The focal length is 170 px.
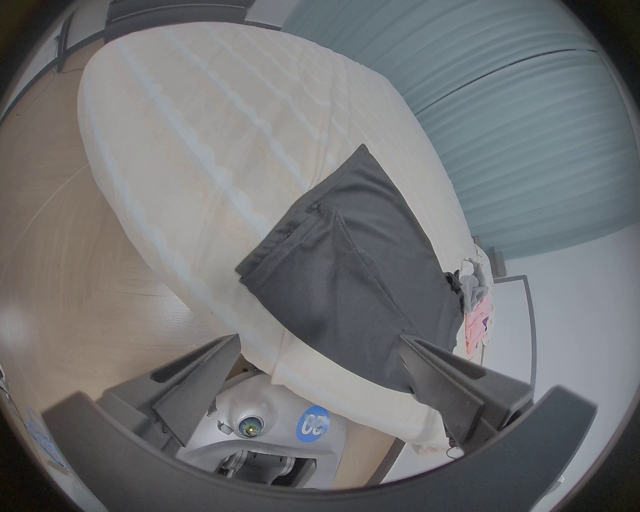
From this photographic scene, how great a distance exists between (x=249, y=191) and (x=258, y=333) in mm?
125

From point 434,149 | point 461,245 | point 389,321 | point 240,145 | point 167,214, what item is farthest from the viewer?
point 434,149

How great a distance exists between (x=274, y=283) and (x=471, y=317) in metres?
0.830

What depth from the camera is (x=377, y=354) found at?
20.2 centimetres

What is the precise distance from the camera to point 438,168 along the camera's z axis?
76.5cm

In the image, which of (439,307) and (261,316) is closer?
(261,316)

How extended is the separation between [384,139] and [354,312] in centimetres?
41.2

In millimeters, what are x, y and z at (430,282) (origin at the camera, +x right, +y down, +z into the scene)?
(245, 59, 342)

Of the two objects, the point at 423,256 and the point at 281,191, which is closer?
the point at 281,191

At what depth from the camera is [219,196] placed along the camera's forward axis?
128 millimetres

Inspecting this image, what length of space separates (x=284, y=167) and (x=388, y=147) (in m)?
0.330

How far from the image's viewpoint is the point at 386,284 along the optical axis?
0.228 metres

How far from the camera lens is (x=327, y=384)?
167 millimetres

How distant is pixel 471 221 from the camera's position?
53.45 inches

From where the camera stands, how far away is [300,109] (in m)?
0.206

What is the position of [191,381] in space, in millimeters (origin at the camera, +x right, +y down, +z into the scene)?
(-48, 47, 47)

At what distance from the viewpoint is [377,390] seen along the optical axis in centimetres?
20.1

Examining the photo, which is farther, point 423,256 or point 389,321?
point 423,256

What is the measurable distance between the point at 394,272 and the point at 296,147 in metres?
0.226

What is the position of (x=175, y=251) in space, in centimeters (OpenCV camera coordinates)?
(-10.7, -0.3, 10.6)

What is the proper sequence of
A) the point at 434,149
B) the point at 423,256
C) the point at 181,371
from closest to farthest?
the point at 181,371
the point at 423,256
the point at 434,149

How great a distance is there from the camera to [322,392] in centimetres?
16.7

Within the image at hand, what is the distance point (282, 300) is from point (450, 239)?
694mm
